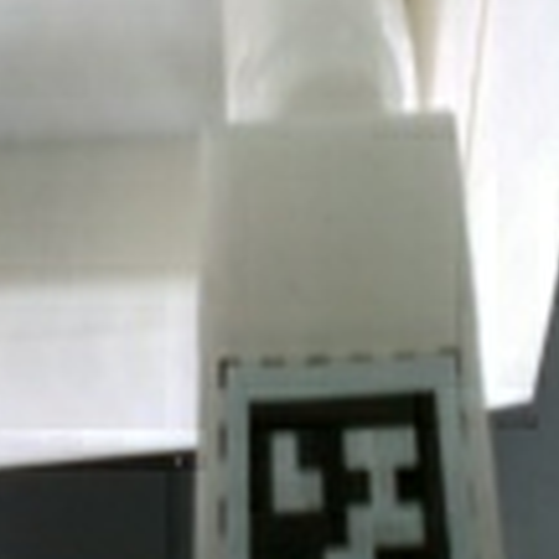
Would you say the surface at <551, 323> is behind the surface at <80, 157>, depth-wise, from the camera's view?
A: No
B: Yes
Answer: B: Yes
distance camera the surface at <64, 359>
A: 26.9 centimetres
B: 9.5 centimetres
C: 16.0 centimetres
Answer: C: 16.0 centimetres
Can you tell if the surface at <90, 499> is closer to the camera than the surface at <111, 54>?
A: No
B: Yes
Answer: A: No
